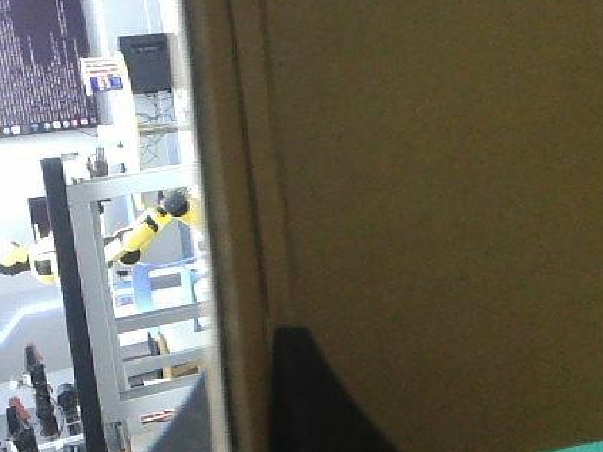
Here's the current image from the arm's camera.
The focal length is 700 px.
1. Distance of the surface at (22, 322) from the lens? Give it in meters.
4.462 m
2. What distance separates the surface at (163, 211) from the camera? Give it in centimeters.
292.9 cm
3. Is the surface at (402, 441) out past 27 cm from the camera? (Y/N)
N
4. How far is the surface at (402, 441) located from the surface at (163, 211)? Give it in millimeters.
2849 mm
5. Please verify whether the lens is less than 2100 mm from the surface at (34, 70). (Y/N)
N
